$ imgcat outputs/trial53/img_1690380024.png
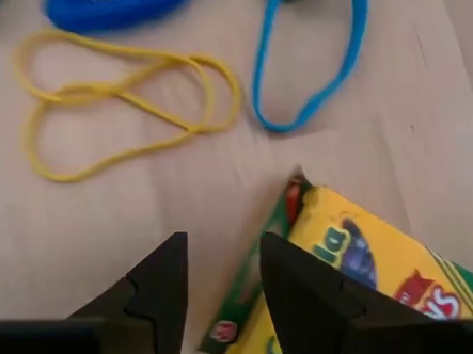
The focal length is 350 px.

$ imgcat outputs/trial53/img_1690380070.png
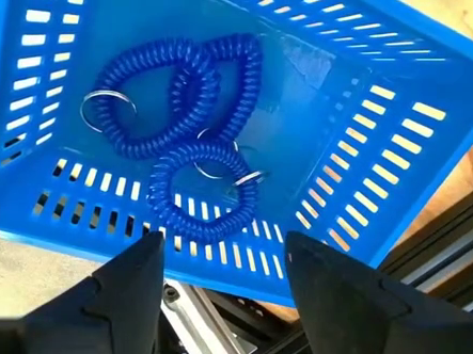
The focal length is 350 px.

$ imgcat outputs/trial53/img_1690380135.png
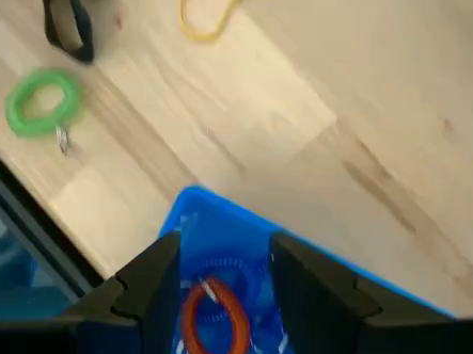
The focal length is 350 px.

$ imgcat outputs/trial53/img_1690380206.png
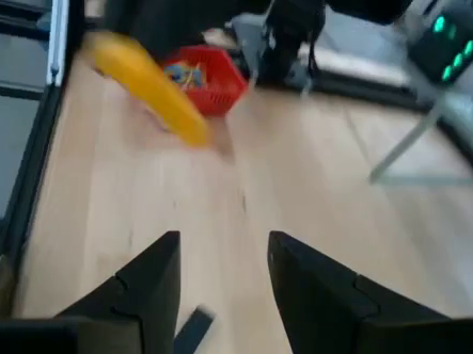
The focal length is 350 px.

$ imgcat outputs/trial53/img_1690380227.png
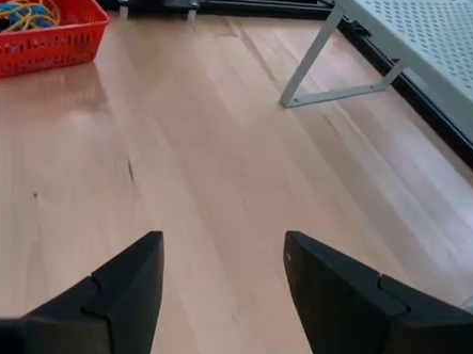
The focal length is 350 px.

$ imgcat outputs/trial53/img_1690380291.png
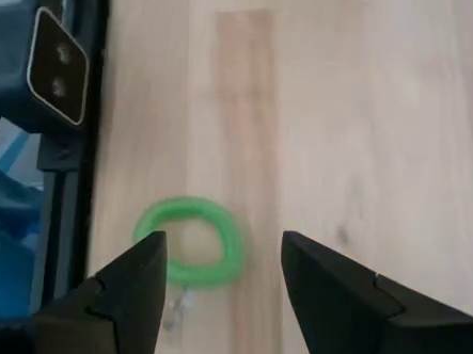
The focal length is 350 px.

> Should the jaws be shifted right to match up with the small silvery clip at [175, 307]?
No.
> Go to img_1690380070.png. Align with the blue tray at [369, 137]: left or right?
Right.
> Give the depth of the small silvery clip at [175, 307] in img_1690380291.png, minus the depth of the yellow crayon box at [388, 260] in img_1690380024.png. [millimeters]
49 mm.
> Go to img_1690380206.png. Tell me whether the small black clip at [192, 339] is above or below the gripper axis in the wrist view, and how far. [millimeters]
Down by 173 mm.
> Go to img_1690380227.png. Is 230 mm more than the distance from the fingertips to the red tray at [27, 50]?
No.
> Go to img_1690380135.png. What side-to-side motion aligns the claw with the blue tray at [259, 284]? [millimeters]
Right by 30 mm.
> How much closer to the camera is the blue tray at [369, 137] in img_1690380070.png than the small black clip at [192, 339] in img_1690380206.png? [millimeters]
147 mm.
